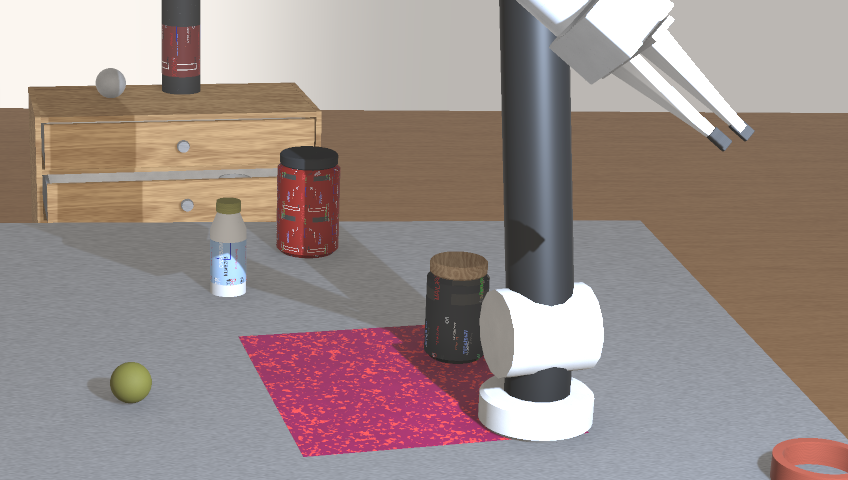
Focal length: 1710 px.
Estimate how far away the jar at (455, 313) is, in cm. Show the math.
Physical size ≈ 12.5 cm
Edges: (452, 363), (460, 251)
Apparent size = √((460 − 452)² + (363 − 251)²) = 112 px
Distance from the camera = focal length × physical size / apparent size = 1710 × 12.5 / 112 = 190.8 cm
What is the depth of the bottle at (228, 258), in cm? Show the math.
Physical size ≈ 12.3 cm
Edges: (228, 197), (228, 296)
Apparent size = 296 − 197 = 99 px
Distance from the camera = focal length × physical size / apparent size = 1710 × 12.3 / 99 = 212.5 cm
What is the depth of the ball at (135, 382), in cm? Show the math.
Physical size ≈ 4.1 cm
Edges: (110, 382), (151, 382)
Apparent size = 151 − 110 = 41 px
Distance from the camera = focal length × physical size / apparent size = 1710 × 4.1 / 41 = 171.0 cm
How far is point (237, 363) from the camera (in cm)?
188.8
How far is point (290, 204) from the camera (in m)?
2.242
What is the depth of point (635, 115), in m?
6.542
